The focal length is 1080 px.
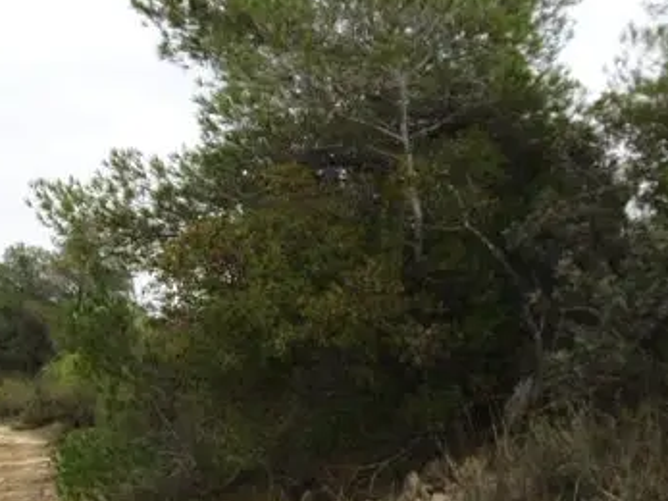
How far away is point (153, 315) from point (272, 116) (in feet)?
7.73

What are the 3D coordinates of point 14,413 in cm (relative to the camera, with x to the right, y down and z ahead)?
(-871, 443, 2946)

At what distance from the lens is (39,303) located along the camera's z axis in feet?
67.1

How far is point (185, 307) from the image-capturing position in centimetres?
1042

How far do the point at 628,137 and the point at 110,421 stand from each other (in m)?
5.97

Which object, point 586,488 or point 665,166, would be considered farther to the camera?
point 665,166

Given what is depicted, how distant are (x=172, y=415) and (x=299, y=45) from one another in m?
3.94

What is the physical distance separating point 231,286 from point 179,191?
2.15 meters

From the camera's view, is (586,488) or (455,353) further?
(455,353)

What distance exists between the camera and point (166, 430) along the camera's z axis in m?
10.9

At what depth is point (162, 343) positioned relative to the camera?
10419 mm

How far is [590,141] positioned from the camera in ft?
34.2

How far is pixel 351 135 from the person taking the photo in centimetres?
1097

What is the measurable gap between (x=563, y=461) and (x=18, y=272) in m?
18.0

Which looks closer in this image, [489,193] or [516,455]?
[516,455]

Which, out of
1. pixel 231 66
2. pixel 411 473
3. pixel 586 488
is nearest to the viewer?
pixel 586 488

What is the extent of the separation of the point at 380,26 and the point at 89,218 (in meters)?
3.83

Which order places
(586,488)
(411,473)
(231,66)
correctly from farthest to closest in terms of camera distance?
(231,66) → (411,473) → (586,488)

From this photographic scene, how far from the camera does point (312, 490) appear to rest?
10.3 m

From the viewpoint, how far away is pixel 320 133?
1099 centimetres

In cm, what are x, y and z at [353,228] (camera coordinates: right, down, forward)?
(18, -21, 1012)

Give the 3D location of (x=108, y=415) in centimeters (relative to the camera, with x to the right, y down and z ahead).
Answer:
(-237, 173, 1140)

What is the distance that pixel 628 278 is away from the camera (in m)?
8.86
